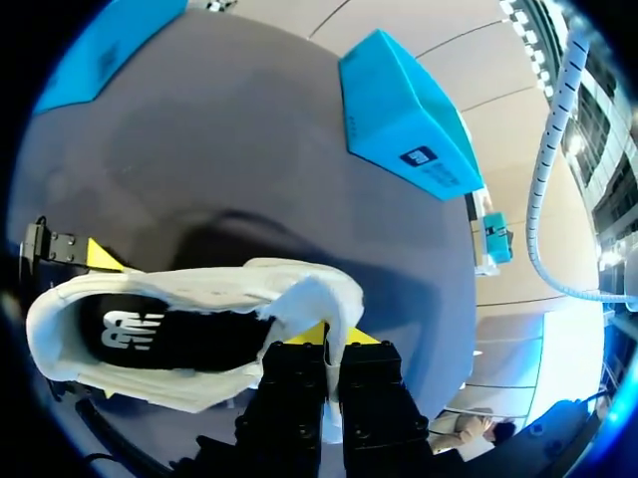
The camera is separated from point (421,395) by 14 inches.
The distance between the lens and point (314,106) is 11 inches.
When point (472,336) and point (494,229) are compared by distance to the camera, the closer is point (472,336).
